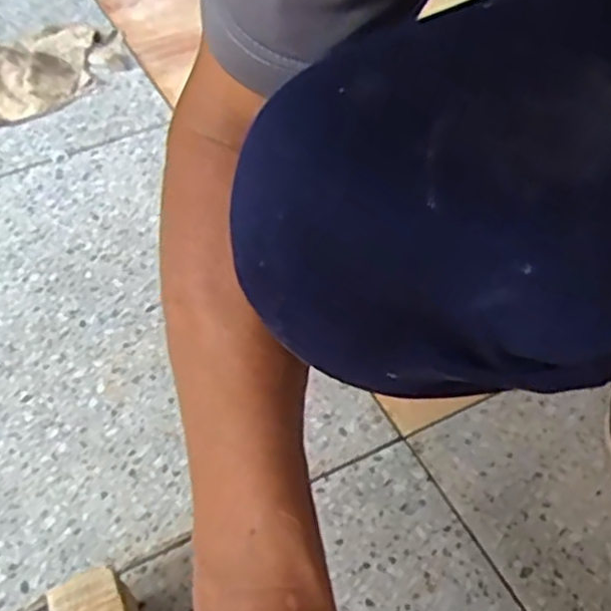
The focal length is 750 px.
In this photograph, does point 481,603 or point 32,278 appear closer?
point 481,603

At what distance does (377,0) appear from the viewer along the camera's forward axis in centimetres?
30.8

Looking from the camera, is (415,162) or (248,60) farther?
(248,60)

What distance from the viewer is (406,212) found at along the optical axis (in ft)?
0.787

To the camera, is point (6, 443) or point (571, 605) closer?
point (571, 605)

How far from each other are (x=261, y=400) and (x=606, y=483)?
293 millimetres

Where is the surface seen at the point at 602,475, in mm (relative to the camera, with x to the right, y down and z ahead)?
(208, 119, 508)

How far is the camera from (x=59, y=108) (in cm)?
91.8

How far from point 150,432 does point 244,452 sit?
26.7 centimetres

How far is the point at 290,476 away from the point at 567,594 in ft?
0.780

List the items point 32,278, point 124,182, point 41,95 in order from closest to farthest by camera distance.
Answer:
1. point 32,278
2. point 124,182
3. point 41,95

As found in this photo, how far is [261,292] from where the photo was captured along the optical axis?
27.8 cm

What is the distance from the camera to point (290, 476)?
1.071 ft

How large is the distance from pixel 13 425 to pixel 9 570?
122 mm

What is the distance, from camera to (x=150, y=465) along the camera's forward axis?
21.77 inches

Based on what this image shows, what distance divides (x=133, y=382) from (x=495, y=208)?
1.402 ft

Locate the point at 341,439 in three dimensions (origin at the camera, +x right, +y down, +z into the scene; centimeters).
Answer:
(2.7, 10.0, 55.3)

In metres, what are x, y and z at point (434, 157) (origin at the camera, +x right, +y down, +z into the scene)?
(0.041, -0.046, 0.239)

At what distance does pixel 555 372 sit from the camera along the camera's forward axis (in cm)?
29.2

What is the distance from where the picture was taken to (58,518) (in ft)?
1.744

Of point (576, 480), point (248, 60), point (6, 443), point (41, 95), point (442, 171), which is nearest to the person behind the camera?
point (442, 171)

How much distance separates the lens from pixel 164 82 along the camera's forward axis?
37.08 inches

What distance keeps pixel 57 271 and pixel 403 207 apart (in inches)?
21.20
